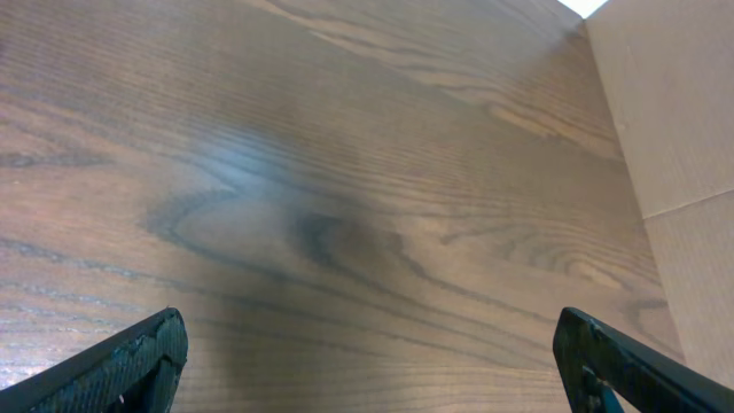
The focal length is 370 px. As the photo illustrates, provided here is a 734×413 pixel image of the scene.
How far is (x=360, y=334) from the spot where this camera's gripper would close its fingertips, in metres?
0.18

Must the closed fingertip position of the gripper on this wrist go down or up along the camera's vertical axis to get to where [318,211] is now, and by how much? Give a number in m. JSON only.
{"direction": "up", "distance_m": 0.030}

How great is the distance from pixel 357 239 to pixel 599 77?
0.57 m

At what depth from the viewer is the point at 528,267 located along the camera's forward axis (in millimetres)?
370

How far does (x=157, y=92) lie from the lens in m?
0.26

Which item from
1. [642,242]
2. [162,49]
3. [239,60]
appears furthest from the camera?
[642,242]

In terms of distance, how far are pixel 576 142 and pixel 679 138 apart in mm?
137

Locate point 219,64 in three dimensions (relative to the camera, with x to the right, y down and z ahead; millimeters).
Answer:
(-113, -110, 292)

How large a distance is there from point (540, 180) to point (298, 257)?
31.1 cm

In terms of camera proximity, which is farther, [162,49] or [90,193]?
[162,49]

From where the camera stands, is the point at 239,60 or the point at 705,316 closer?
the point at 239,60

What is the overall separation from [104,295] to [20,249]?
0.05 metres

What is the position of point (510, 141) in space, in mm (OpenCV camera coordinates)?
(172, -74, 434)

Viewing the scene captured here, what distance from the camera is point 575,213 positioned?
441mm

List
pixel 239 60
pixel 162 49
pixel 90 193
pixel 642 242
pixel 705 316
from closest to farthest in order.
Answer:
1. pixel 90 193
2. pixel 162 49
3. pixel 239 60
4. pixel 705 316
5. pixel 642 242

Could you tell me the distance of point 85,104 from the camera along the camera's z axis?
9.30 inches

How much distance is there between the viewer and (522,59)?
20.38 inches

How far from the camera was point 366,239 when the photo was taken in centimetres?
29.7

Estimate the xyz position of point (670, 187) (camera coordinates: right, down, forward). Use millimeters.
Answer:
(410, -23, 492)

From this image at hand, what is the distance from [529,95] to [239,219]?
16.40 inches

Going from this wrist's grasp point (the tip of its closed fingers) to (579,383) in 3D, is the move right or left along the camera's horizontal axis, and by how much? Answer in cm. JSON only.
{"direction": "right", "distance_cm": 5.0}

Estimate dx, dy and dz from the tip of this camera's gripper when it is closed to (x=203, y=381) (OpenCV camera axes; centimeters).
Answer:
(-9.2, 6.7, 11.8)

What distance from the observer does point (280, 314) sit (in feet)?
0.81

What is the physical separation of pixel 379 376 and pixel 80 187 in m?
0.23

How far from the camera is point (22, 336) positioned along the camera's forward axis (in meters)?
0.18

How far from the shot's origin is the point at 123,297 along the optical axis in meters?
0.21
